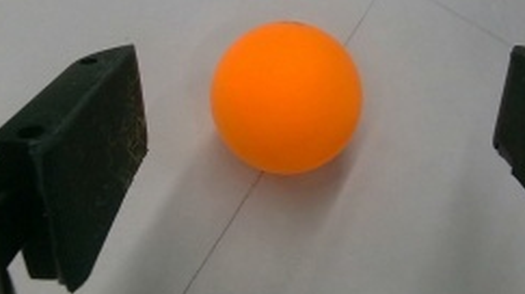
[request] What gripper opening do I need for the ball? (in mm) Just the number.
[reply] 37
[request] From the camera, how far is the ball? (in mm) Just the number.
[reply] 107
